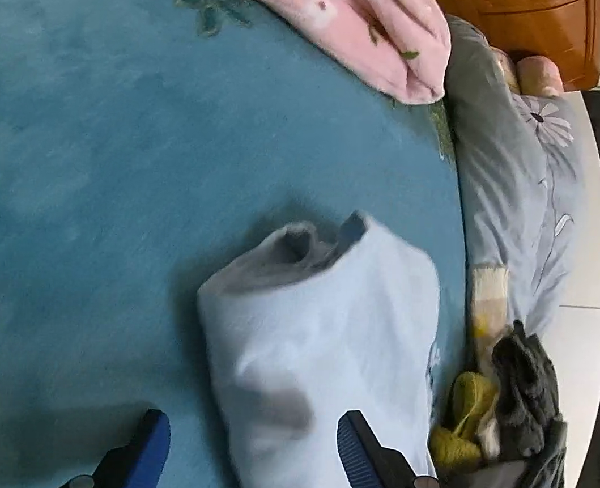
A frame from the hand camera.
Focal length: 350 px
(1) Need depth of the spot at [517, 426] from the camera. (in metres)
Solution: 0.328 metres
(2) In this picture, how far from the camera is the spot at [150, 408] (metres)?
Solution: 0.099 metres
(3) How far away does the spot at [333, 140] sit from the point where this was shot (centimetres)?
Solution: 21.1 centimetres
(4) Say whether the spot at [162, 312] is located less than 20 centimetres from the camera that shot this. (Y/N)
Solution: Y
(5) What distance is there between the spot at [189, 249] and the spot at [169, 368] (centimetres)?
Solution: 4.3 centimetres
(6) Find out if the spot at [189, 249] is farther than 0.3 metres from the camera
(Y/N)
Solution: N
